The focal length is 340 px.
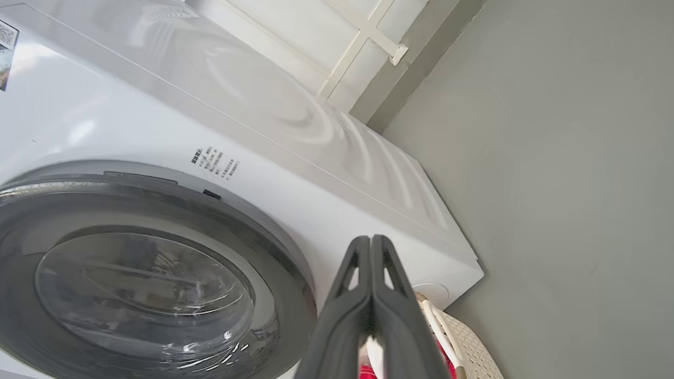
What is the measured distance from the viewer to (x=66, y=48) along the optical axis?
346 mm

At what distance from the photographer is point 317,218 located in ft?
1.521

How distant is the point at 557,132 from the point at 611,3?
281mm

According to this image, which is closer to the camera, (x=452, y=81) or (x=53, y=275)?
(x=53, y=275)

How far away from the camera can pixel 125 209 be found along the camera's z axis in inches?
15.52

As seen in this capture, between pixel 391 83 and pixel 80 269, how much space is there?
1078 millimetres

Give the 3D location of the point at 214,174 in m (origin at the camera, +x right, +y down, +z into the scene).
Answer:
(-0.149, -0.018, 0.418)

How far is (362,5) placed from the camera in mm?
1267

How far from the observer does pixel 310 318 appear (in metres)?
0.491

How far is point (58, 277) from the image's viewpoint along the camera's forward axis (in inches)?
18.86

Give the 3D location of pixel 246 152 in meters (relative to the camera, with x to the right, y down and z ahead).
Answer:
(-0.107, -0.043, 0.407)

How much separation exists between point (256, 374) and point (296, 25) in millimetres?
1174

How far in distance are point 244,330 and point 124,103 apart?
382 millimetres

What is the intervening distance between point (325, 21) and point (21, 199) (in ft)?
3.799

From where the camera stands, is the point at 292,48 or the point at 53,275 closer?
the point at 53,275

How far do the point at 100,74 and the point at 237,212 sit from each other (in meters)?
0.191

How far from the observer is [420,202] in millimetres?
639

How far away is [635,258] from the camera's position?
396mm

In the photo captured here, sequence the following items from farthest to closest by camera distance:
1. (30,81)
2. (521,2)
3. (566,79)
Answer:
(521,2) → (566,79) → (30,81)

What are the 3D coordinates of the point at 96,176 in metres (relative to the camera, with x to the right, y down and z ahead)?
(-0.259, -0.014, 0.376)

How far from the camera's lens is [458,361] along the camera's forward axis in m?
0.385

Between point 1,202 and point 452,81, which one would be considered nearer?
point 1,202

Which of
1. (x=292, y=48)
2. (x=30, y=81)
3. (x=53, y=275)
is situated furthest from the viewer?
(x=292, y=48)
